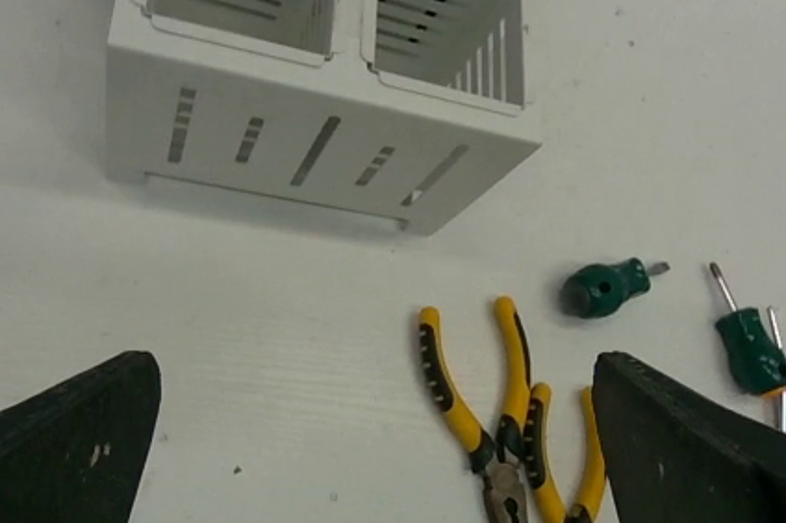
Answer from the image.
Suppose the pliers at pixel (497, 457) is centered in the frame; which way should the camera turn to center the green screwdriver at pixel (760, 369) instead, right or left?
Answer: Right.
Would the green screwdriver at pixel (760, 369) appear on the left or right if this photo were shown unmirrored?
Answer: Right.
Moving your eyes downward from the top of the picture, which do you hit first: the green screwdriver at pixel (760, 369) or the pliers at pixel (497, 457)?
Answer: The green screwdriver.
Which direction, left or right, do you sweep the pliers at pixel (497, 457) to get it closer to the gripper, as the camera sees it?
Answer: Left.
